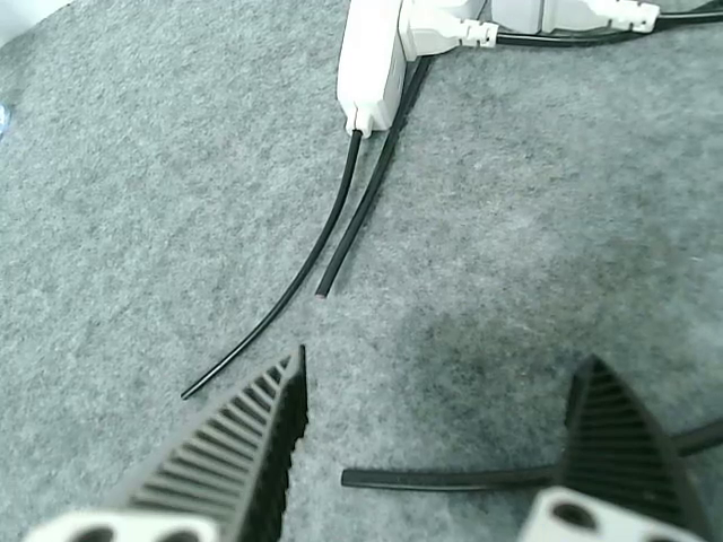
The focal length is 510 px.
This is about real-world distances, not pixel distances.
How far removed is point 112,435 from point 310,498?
96 millimetres

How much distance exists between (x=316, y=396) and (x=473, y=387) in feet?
0.184

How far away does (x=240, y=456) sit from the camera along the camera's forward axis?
0.084 metres

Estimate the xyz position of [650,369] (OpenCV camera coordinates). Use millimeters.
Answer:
(85, 28, 148)

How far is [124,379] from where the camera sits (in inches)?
8.67

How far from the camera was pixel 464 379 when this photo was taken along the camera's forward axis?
0.167 m

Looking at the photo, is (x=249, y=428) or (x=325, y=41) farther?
(x=325, y=41)

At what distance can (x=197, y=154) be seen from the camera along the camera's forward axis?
0.260m

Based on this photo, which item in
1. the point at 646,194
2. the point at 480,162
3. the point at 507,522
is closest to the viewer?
the point at 507,522

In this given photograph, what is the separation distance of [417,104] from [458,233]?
6.6cm

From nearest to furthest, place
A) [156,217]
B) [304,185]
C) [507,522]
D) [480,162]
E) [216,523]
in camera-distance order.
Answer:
1. [216,523]
2. [507,522]
3. [480,162]
4. [304,185]
5. [156,217]

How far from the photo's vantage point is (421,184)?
0.202 meters

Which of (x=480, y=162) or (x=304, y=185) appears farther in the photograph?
(x=304, y=185)

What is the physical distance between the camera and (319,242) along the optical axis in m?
0.203

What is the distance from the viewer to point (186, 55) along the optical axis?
0.978 ft

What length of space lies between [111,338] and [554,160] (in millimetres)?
202

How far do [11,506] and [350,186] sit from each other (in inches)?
7.91

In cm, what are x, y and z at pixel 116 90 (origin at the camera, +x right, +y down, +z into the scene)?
(-14.8, -11.2, 31.2)

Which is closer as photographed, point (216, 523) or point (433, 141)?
point (216, 523)

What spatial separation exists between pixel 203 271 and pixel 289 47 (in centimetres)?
12.8

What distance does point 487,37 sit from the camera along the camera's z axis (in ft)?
0.666

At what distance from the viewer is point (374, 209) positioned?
0.675 feet

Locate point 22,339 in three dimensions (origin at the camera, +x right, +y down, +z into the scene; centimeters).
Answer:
(-17.0, 3.3, 25.7)
